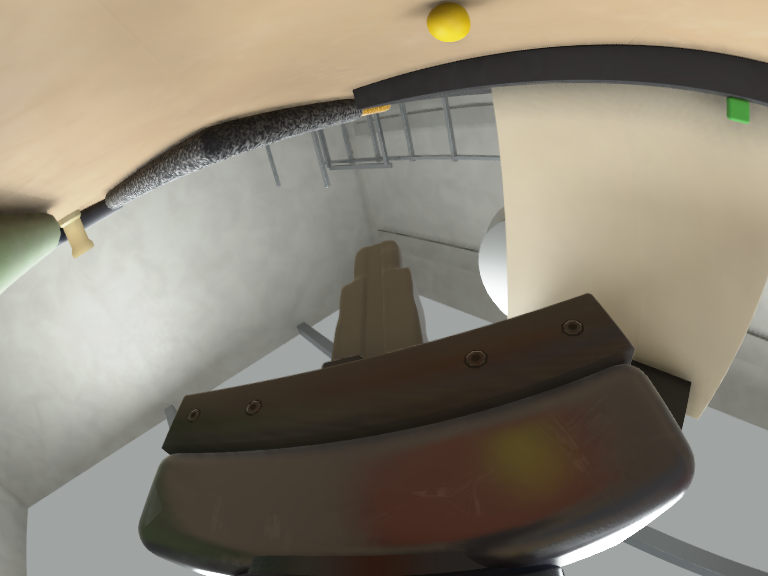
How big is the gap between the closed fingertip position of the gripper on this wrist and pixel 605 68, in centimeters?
26.1

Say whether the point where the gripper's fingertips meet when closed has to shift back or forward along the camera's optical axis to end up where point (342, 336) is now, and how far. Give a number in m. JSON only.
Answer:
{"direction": "back", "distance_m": 0.055}

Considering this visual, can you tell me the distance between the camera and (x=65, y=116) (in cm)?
7.6

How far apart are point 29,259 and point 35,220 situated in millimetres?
66

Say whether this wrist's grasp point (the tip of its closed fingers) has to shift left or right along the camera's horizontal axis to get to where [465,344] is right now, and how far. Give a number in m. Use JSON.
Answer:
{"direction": "right", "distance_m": 0.018}

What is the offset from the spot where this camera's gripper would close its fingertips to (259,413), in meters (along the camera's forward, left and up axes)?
(-0.089, 0.027, -0.041)

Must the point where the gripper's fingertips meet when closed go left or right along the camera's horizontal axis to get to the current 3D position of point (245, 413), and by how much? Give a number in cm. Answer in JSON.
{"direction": "left", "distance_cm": 3.1}

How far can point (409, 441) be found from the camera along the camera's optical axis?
50 millimetres

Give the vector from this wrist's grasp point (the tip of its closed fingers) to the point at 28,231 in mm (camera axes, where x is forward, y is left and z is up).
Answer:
(-6, 289, 34)

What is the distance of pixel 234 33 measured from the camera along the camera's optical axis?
89 millimetres

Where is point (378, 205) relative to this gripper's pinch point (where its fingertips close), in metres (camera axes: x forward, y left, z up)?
(4.035, 0.071, 1.066)

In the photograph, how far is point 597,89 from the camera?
0.763 ft

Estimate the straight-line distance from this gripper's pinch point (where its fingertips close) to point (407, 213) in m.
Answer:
3.808

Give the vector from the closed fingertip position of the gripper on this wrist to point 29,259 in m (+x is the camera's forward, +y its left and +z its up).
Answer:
(-0.002, 0.290, 0.011)

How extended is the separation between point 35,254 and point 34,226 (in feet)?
0.089

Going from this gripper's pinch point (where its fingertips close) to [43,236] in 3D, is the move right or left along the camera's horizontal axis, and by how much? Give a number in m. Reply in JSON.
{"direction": "left", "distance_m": 0.333}

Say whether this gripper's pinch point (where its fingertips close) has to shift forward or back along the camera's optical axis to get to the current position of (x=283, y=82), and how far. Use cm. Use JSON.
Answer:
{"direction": "forward", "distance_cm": 7.3}

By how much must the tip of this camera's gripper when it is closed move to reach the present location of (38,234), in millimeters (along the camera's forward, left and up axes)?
(21, 316, 37)

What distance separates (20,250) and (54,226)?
0.588ft

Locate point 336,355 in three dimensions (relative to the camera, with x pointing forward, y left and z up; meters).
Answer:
(0.094, 0.014, -0.020)
